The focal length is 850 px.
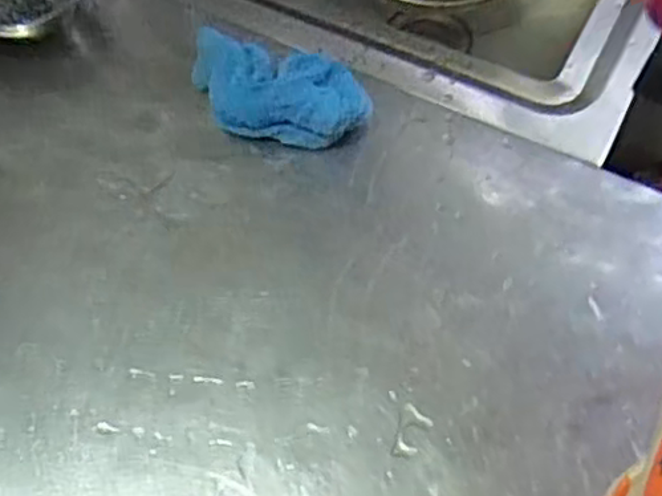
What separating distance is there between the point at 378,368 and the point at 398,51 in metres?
0.322

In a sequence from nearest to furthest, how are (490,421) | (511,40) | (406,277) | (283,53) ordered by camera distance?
(490,421) → (406,277) → (283,53) → (511,40)

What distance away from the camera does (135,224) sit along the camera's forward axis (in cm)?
67.4

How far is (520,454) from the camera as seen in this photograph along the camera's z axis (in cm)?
57.9

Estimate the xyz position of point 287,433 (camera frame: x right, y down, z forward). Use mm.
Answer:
(-30, 127, 587)

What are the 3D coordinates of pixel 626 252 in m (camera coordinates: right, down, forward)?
(0.231, 0.004, 0.665)

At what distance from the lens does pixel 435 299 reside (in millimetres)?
640

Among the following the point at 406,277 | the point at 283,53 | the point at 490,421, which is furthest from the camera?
the point at 283,53

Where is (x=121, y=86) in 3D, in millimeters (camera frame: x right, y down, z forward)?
(-188, -145, 759)

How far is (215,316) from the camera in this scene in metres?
0.636

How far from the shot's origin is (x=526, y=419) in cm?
59.1

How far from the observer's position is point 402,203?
26.85 inches

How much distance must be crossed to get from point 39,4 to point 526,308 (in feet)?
1.695

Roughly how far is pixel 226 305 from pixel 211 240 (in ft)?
0.193

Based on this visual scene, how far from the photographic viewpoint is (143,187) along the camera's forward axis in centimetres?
69.5

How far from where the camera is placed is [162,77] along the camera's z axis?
756mm

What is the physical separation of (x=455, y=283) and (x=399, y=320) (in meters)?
0.054

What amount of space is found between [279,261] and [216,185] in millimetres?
93

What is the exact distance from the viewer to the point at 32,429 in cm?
58.6

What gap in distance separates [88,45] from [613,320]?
51.9 cm

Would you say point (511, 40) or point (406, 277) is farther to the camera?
point (511, 40)

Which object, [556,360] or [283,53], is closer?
[556,360]
